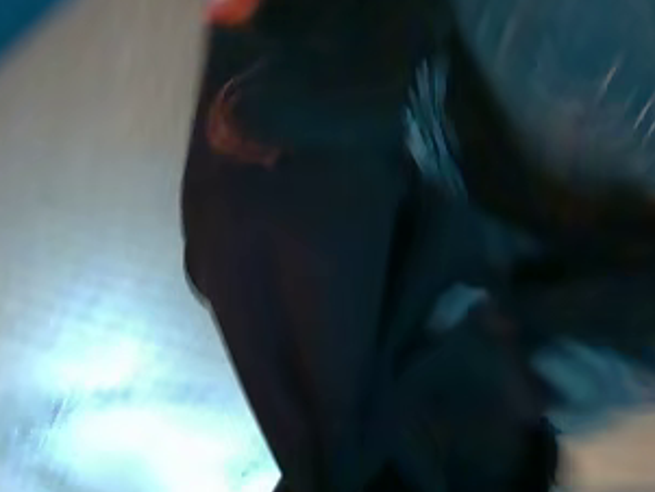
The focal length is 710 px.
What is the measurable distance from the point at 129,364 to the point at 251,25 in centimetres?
14.2

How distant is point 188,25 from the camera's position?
0.874ft

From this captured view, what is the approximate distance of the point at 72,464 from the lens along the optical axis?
0.28 metres

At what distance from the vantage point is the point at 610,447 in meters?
0.32

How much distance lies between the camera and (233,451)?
0.29 m

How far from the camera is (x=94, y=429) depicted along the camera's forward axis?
0.28m

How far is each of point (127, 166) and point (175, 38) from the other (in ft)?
0.17

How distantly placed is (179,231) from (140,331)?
0.04 meters

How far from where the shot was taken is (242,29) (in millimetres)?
276

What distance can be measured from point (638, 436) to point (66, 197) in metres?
0.27

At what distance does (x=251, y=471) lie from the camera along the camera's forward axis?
295 mm

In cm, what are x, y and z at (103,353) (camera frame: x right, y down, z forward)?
(-8.9, 4.3, 28.0)

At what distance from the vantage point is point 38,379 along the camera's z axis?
0.911 feet

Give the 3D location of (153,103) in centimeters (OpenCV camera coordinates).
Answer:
(-6.6, -5.4, 26.9)

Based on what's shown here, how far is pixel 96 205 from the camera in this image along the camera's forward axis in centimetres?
27.1

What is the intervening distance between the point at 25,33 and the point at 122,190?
0.07m

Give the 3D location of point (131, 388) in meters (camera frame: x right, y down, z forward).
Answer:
(-0.078, 0.057, 0.283)
